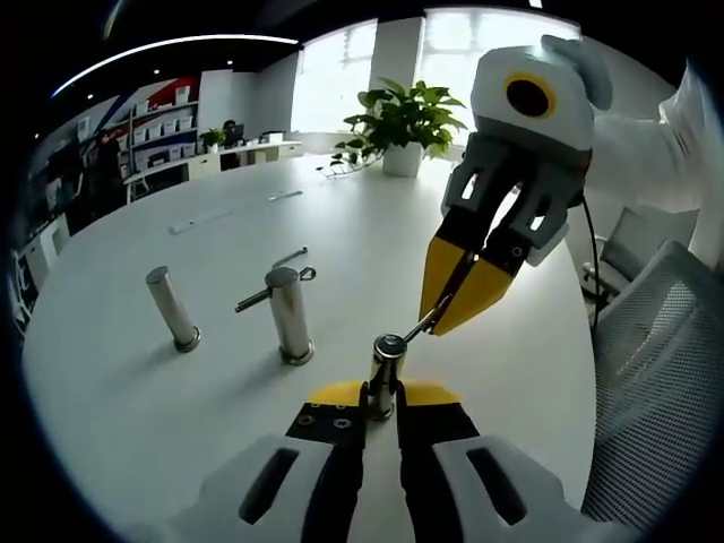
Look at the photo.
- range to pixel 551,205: 10.4 cm
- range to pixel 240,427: 10.3 cm
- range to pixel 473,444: 5.4 cm
